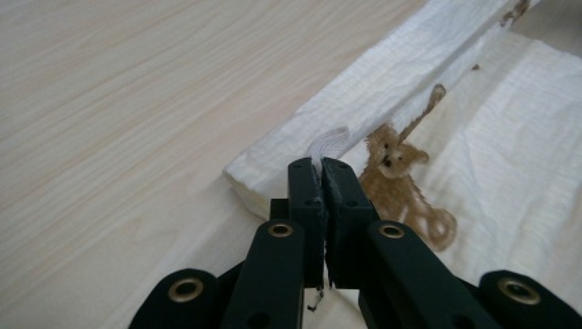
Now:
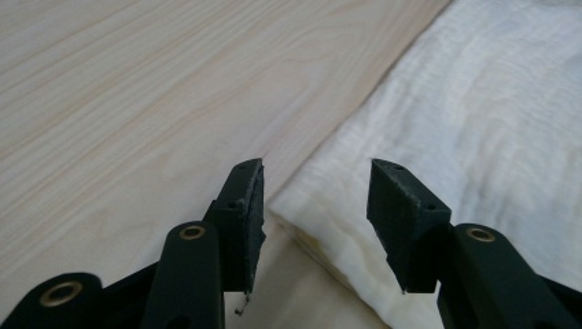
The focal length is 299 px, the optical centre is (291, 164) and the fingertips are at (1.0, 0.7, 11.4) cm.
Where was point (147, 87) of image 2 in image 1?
[177, 118]
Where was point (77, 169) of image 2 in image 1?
[118, 184]
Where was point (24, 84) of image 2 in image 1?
[79, 113]
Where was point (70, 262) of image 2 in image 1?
[109, 260]
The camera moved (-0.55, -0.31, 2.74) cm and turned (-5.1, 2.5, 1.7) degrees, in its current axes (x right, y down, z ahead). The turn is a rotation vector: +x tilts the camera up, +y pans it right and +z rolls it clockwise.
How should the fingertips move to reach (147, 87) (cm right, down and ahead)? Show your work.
Same point in image 1: (177, 118)
Lens distortion: small
With the camera's turn undone = (177, 118) rotated by (5.1, -2.5, -1.7) degrees = (158, 93)
Parallax in x = 158 - 147 = 11 px
Pixels from centre = 158 - 291 = -133 px
Depth = (focal length * move right - pixels from centre * move ahead) / parallax = (299 * (-0.55) - (-133) * 2.74) / 11 = (-164.45 - (-364.42)) / 11 = 199.97 / 11 = 18.2 cm
Right of the camera = (x - centre x) * depth / focal length = (147 - 291) * 18.2 / 299 = -8.8 cm
Down from the camera = (y - centre y) * depth / focal length = (87 - 164) * 18.2 / 299 = -4.7 cm
From the fingertips = (right, down, depth) - fingertips = (-8.8, -4.7, 18.2) - (1.0, 0.7, 11.4) = (-9.8, -5.4, 6.8) cm
Is that point where the fingertips would close? no
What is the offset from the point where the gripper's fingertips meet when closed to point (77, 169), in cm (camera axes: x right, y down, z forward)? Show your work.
Same point in image 1: (118, 184)
Lens distortion: small
With the camera's turn undone = (118, 184) rotated by (5.1, -2.5, -1.7) degrees = (101, 163)
Parallax in x = 101 - 77 = 24 px
Pixels from centre = 101 - 291 = -190 px
Depth = (focal length * move right - pixels from centre * move ahead) / parallax = (299 * (-0.55) - (-190) * 2.74) / 24 = (-164.45 - (-520.6)) / 24 = 356.15 / 24 = 14.8 cm
Right of the camera = (x - centre x) * depth / focal length = (77 - 291) * 14.8 / 299 = -10.6 cm
Down from the camera = (y - centre y) * depth / focal length = (169 - 164) * 14.8 / 299 = 0.2 cm
From the fingertips = (right, down, depth) - fingertips = (-10.6, 0.2, 14.8) - (1.0, 0.7, 11.4) = (-11.6, -0.5, 3.4) cm
Is that point where the fingertips would close? no
